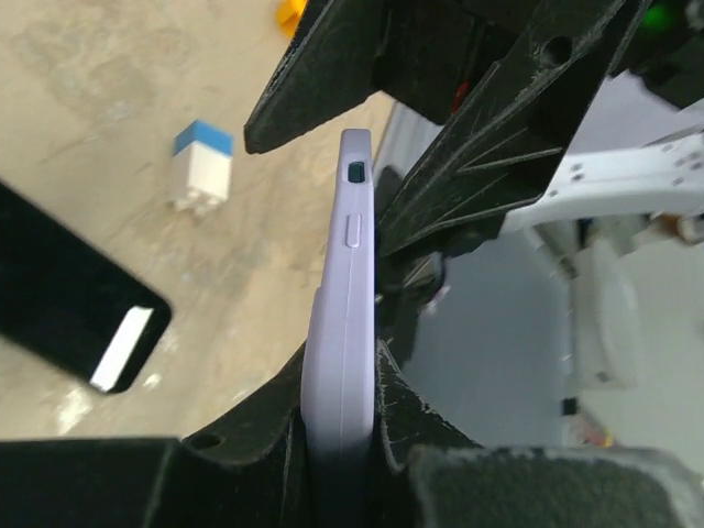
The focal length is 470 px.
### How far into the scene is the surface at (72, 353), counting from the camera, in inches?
10.7 in

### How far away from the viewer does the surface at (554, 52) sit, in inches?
5.4 in

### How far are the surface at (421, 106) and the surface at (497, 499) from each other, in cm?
20.3 cm

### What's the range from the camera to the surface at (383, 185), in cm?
55.4 cm

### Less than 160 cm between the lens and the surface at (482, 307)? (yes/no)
yes

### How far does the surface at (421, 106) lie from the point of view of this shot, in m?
0.213 m

